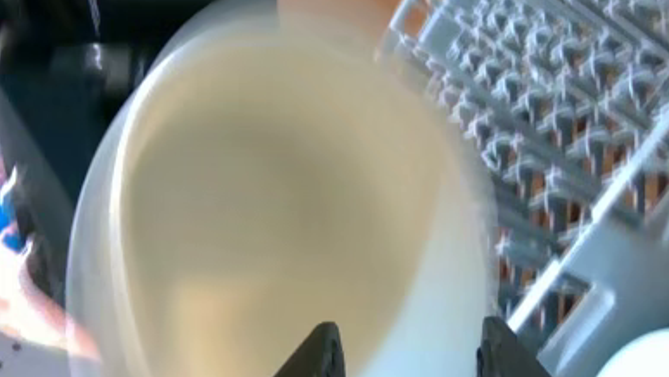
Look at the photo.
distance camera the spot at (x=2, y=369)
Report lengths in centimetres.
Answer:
39.5 centimetres
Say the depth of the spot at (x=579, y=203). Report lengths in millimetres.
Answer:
407 millimetres
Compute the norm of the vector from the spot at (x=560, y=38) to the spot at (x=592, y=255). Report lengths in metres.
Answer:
0.298 metres
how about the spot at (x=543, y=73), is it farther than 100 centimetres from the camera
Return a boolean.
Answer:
False
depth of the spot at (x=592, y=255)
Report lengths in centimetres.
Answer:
27.7 centimetres
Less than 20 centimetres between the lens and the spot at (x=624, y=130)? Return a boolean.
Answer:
False
